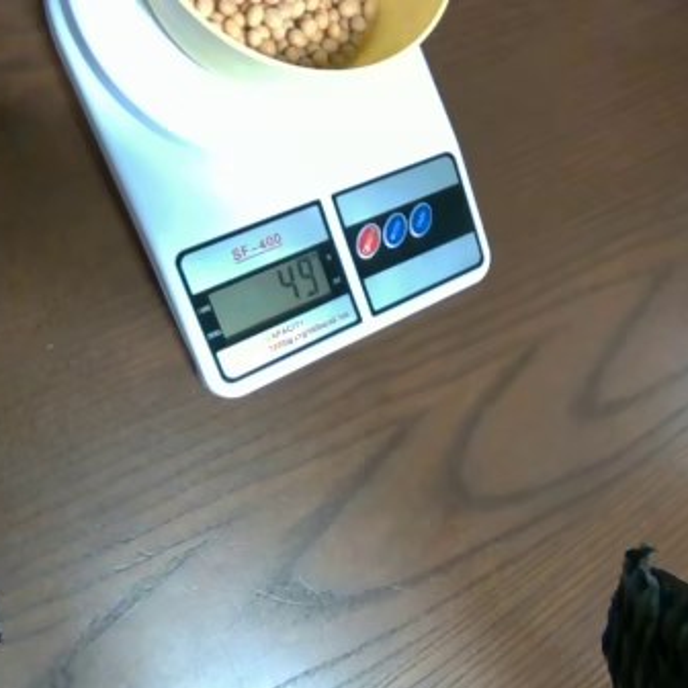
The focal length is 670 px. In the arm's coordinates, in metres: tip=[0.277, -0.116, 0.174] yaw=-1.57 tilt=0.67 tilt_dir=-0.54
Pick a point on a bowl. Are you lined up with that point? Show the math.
Bowl: pixel (209, 50)
Where the gripper would land if lowered vertically: (128, 496)
Gap right in the picture ≈ 0.011 m
Gap up in the picture ≈ 0.151 m
Picture right, in the arm's axes = (cos(yaw), sin(yaw)) = (cos(-1.57), sin(-1.57)) = (0.001, -1.000)
Picture up, in the arm's axes = (-sin(yaw), cos(yaw)) = (1.000, 0.001)
Move = gap right · picture right + gap up · picture up = 0.011 · (0.001, -1.000) + 0.151 · (1.000, 0.001) = (0.151, -0.011) m
New position = tip + move = (0.277, -0.116) + (0.151, -0.011) = (0.428, -0.127) m
Distance to move = √(0.151² + (-0.011)²) = 0.151 m
Lined up (within 0.02 m)? 0.151 ≥ 0.02, so no
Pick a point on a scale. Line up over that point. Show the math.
Scale: pixel (295, 191)
Where the gripper would land if lowered vertically: (128, 496)
Gap right in the picture ≈ 0.059 m
Gap up in the picture ≈ 0.125 m
Picture right, in the arm's axes = (cos(yaw), sin(yaw)) = (cos(-1.57), sin(-1.57)) = (0.001, -1.000)
Picture up, in the arm's axes = (-sin(yaw), cos(yaw)) = (1.000, 0.001)
Move = gap right · picture right + gap up · picture up = 0.059 · (0.001, -1.000) + 0.125 · (1.000, 0.001) = (0.125, -0.059) m
New position = tip + move = (0.277, -0.116) + (0.125, -0.059) = (0.402, -0.175) m
Distance to move = √(0.125² + (-0.059)²) = 0.138 m
Already lined up (within 0.02 m)? 0.138 ≥ 0.02, so no
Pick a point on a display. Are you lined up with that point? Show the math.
Display: pixel (287, 285)
Where the gripper would land if lowered vertically: (128, 496)
Gap right in the picture ≈ 0.058 m
Gap up in the picture ≈ 0.086 m
Picture right, in the arm's axes = (cos(yaw), sin(yaw)) = (cos(-1.57), sin(-1.57)) = (0.001, -1.000)
Picture up, in the arm's axes = (-sin(yaw), cos(yaw)) = (1.000, 0.001)
Move = gap right · picture right + gap up · picture up = 0.058 · (0.001, -1.000) + 0.086 · (1.000, 0.001) = (0.086, -0.058) m
New position = tip + move = (0.277, -0.116) + (0.086, -0.058) = (0.363, -0.174) m
Distance to move = √(0.086² + (-0.058)²) = 0.104 m
Lined up (within 0.02 m)? 0.104 ≥ 0.02, so no
